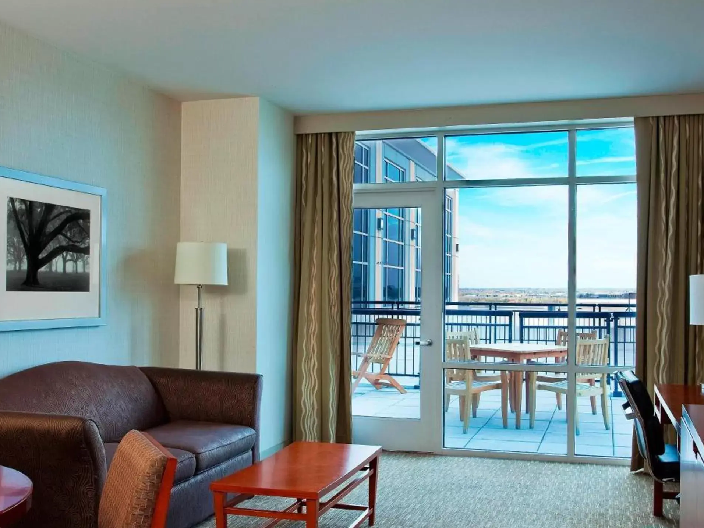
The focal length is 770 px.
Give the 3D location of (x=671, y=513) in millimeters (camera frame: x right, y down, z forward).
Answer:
(1819, 1419, 4322)

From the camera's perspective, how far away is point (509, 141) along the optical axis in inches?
233

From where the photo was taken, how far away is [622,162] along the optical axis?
5641 millimetres

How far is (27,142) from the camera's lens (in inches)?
162

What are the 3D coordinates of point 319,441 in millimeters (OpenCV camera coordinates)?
(-248, 1360, 5824)

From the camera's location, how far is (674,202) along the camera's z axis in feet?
17.5

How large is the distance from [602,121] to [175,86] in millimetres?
3020

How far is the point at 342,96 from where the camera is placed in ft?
18.1

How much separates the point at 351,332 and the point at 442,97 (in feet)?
6.30

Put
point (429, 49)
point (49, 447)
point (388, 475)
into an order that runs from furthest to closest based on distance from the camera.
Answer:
point (388, 475) → point (429, 49) → point (49, 447)

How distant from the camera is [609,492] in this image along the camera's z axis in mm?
4758

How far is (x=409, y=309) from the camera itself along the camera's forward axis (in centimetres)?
609

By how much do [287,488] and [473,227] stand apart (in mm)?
3242

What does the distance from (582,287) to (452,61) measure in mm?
2085

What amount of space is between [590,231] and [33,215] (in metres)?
3.81

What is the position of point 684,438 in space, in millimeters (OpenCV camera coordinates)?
(1048, 552, 2404)

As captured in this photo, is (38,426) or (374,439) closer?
(38,426)

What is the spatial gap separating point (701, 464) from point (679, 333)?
142 inches

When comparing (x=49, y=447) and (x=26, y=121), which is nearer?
(x=49, y=447)

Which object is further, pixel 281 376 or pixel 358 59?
pixel 281 376

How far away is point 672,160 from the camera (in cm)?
533

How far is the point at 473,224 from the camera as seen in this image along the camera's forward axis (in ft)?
19.7

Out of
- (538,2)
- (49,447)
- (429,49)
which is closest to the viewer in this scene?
(49,447)
